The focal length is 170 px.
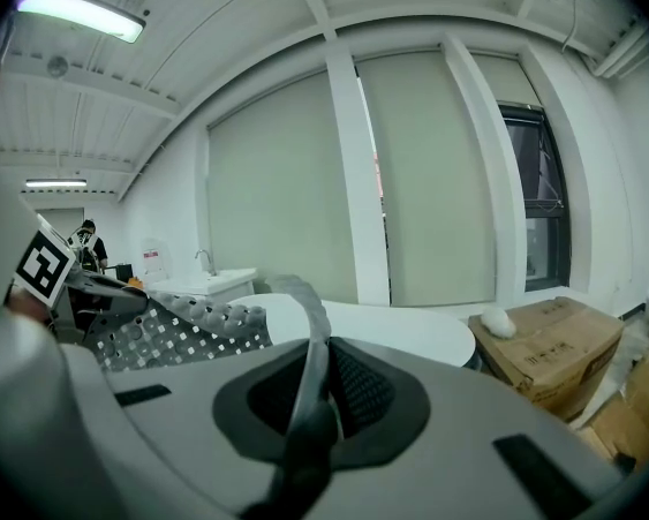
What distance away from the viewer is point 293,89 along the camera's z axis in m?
1.182

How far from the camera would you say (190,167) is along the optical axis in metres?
1.504

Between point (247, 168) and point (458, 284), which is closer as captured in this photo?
point (458, 284)

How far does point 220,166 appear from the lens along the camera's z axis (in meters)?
1.553

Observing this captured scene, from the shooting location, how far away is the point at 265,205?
1430 mm

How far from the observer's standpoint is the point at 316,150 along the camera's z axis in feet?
4.003

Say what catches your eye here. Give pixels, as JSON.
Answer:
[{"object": "mat", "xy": [179, 325]}]

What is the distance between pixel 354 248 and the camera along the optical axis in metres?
1.104

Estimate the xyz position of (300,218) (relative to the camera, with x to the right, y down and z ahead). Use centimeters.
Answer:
(-19.2, -32.8, 134.6)

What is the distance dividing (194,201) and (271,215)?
95.3 centimetres

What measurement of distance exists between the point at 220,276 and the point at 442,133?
208.0 cm

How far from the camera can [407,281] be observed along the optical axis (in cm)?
115.6

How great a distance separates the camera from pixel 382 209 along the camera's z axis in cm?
102.8

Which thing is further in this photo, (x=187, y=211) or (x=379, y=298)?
(x=187, y=211)

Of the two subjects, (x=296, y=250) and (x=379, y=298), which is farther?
(x=296, y=250)

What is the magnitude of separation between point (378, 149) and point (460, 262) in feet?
3.223

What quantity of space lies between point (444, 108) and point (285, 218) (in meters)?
1.527

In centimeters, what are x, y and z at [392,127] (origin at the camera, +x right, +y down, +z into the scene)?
(49.7, -96.0, 102.2)
